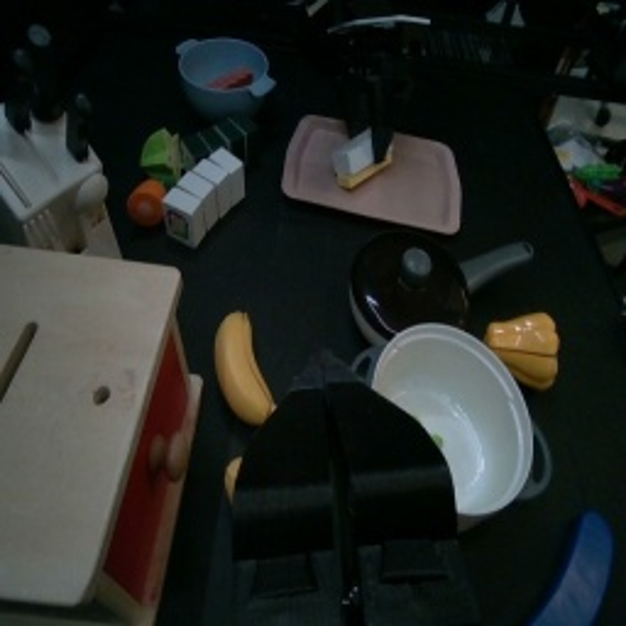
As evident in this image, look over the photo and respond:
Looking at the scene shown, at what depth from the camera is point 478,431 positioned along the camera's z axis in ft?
1.018

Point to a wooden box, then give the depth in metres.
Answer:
(74,416), 0.187 metres

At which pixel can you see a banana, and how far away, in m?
(240, 368), 0.307 m

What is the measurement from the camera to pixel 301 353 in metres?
0.356

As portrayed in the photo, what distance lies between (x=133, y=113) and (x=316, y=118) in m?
0.249

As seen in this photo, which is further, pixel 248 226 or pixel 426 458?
pixel 248 226

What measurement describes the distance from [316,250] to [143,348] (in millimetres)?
243

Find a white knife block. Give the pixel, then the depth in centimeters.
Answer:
(50, 172), 27.1 centimeters

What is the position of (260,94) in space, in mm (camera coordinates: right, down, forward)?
(-68, -211, 483)

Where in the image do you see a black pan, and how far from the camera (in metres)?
(414, 284), 0.339 metres

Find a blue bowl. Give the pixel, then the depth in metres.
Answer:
[221, 69], 0.551 metres

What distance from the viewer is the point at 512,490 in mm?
250

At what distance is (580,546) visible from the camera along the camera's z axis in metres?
0.274

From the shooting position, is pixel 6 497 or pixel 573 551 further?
pixel 573 551

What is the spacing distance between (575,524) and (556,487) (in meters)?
0.028

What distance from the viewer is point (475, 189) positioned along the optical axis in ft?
1.660

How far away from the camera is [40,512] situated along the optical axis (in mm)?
165

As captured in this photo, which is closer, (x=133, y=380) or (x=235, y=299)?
(x=133, y=380)

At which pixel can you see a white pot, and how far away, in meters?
(465, 416), 0.318 meters

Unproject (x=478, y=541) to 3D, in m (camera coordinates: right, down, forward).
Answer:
(0.124, 0.129, 0.289)

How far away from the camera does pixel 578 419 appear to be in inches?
13.74

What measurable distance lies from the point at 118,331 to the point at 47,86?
0.486 ft

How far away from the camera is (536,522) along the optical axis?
0.301 m
